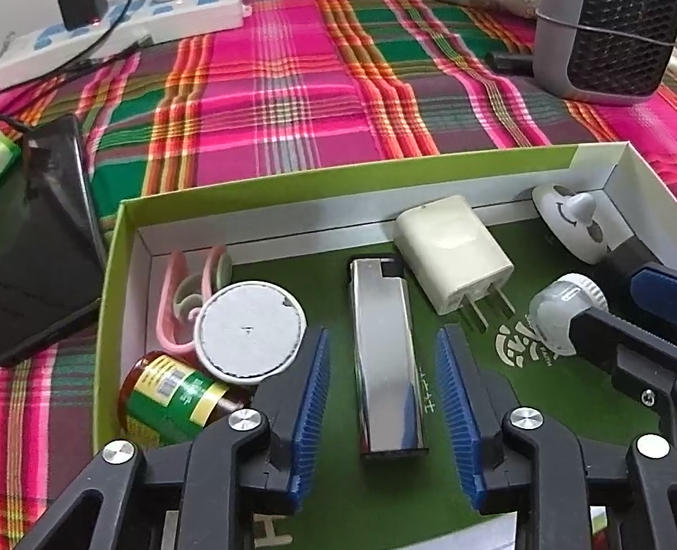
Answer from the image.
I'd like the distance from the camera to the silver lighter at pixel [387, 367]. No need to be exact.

~0.14 m

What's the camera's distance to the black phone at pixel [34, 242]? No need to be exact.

~0.17 m

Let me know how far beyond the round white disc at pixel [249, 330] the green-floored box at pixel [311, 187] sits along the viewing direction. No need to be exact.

~0.04 m

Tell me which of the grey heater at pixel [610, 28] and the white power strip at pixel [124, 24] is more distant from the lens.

the white power strip

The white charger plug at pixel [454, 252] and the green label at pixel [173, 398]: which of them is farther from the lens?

the white charger plug

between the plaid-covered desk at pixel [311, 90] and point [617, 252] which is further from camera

the plaid-covered desk at pixel [311, 90]

